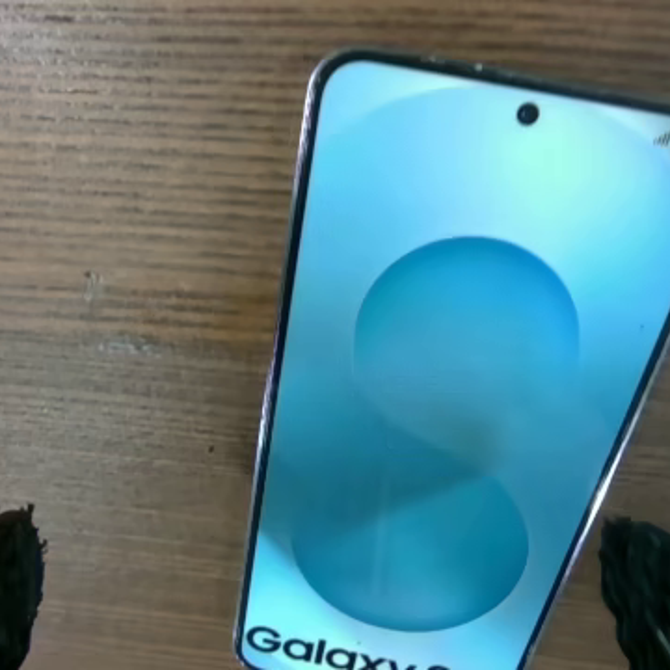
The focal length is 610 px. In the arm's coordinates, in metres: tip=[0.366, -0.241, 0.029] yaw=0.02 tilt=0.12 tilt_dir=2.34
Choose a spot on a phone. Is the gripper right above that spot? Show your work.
Phone: at (512, 198)
Going straight down, the gripper lands at: (342, 450)
Offset right in the image ≈ 0.028 m
Offset up in the image ≈ 0.051 m
Image right, in the arm's axes = (cos(yaw), sin(yaw)) = (cos(0.02), sin(0.02)) = (1.000, 0.020)
Image up, in the arm's axes = (-sin(yaw), cos(yaw)) = (-0.020, 1.000)
Move = offset right * image right + offset up * image up = 0.028 * (1.000, 0.020) + 0.051 * (-0.020, 1.000) = (0.027, 0.052) m
Goal = tip + move = (0.366, -0.241) + (0.027, 0.052) = (0.393, -0.189) m
Distance to move = sqrt(0.027^2 + 0.052^2) = 0.059 m
Lined up (within 0.02 m)? 0.059 >= 0.02, so no
